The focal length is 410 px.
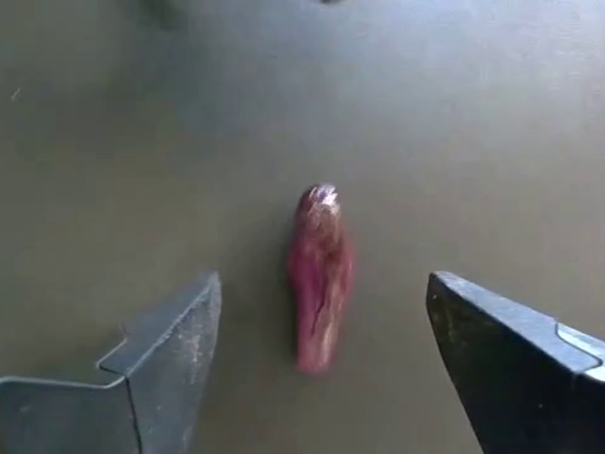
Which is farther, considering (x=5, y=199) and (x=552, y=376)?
(x=5, y=199)

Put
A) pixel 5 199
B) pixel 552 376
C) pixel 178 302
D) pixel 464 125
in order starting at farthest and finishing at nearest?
pixel 464 125
pixel 5 199
pixel 178 302
pixel 552 376

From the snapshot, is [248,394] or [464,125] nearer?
[248,394]

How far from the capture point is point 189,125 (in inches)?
5.73

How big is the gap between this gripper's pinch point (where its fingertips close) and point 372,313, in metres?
0.040

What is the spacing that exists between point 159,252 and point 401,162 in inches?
3.74

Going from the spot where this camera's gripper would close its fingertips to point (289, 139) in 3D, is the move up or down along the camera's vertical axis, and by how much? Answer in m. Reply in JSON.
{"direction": "up", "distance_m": 0.051}

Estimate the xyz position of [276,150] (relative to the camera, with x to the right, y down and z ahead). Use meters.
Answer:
(-0.009, -0.028, 0.150)

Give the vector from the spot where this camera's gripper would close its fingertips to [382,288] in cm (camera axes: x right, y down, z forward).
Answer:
(1.9, 0.3, 3.8)

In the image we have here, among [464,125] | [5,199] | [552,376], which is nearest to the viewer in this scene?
[552,376]

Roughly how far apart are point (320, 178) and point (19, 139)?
0.335ft

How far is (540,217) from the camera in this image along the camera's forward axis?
0.547ft

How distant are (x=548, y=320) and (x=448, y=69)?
0.128 metres

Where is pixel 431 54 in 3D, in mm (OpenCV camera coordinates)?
(54, -73, 173)

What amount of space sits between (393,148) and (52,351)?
0.136 meters

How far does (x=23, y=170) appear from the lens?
0.131m

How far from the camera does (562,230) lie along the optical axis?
16.8 centimetres

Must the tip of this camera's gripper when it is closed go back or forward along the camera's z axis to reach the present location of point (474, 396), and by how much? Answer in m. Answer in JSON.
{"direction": "back", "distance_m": 0.024}

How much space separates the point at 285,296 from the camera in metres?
0.140

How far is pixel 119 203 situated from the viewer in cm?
13.5

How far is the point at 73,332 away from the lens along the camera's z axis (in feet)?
0.408

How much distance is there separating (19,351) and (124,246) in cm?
4.3

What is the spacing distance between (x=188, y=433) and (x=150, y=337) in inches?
1.11

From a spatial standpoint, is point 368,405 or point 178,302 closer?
point 178,302

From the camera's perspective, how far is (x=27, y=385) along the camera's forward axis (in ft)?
0.130

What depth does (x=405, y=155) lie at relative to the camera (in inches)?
6.31

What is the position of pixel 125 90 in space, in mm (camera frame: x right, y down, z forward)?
(-63, -48, 144)
